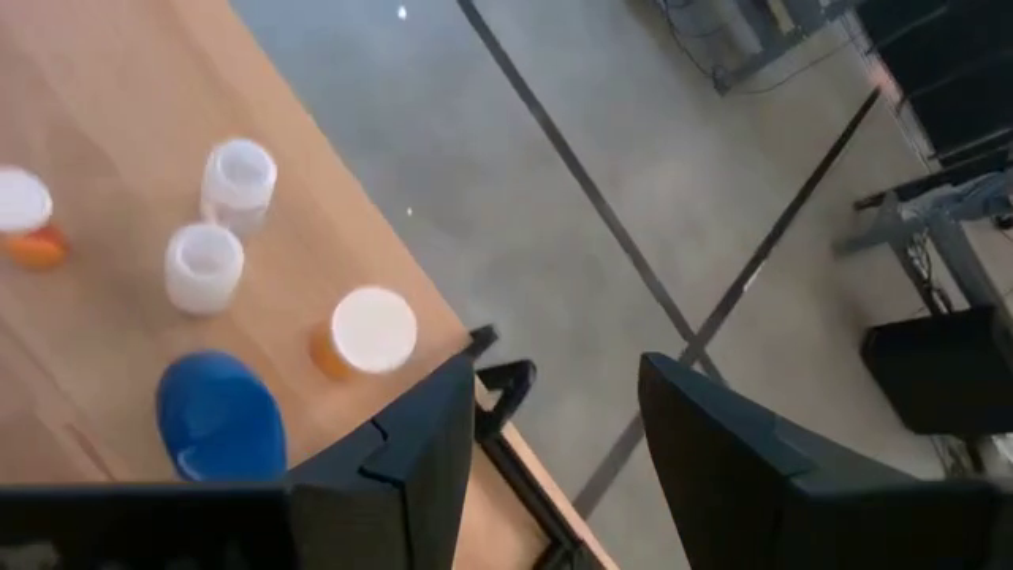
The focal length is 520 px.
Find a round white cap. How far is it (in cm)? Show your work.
Position in the image: (374, 325)
Endpoints: (331, 330), (417, 330)
Span in the image = 417 - 331 = 86 px
True span ≈ 4.4 cm
Distance = focal length · true span / span in the image = 520 · 4.4 / 86 = 26.6 cm
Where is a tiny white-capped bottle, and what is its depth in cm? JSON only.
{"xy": [241, 168], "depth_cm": 26.4}
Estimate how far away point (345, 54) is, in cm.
156.1
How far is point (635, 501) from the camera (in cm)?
173.2
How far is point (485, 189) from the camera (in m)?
1.723
